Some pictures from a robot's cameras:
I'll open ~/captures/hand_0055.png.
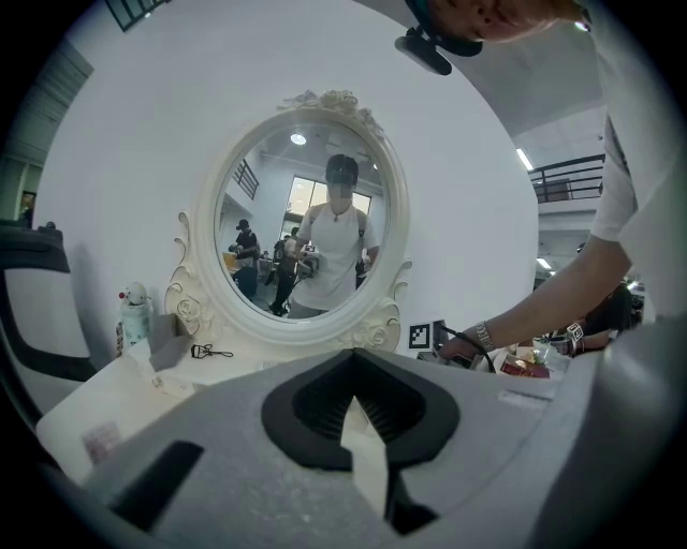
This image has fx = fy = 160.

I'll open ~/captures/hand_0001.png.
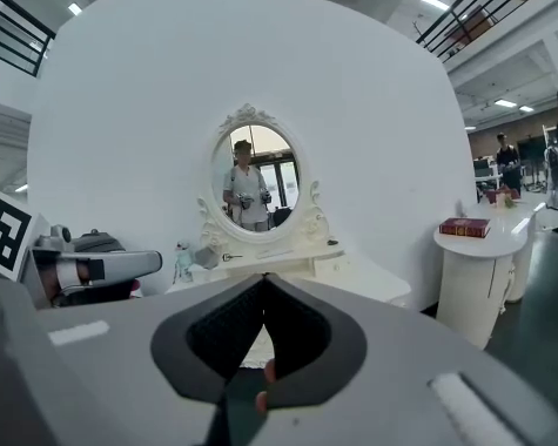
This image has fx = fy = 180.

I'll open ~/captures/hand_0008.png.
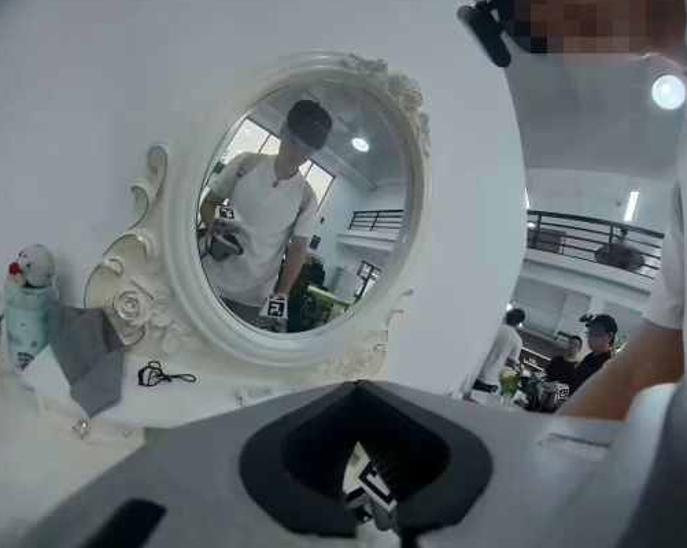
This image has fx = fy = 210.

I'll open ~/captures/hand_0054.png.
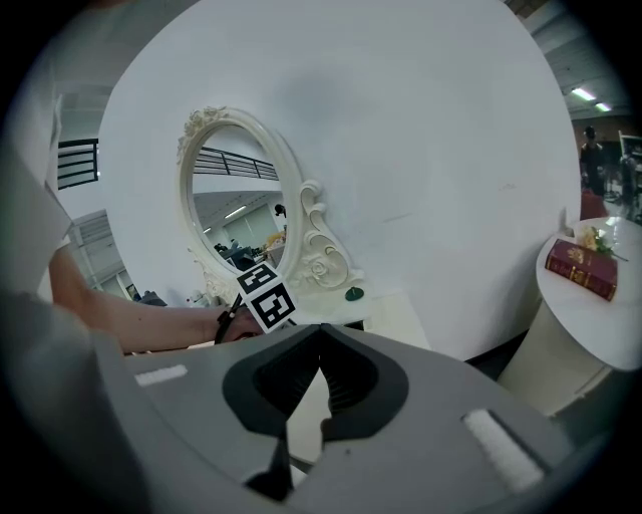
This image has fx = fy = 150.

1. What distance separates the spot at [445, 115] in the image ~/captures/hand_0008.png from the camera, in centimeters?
Approximately 49.7 cm
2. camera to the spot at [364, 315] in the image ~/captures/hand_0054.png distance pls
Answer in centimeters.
Approximately 34.5 cm
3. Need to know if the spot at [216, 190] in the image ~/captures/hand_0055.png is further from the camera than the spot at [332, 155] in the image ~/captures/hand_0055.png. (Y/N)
N
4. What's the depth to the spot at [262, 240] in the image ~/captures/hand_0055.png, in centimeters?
Approximately 38.8 cm
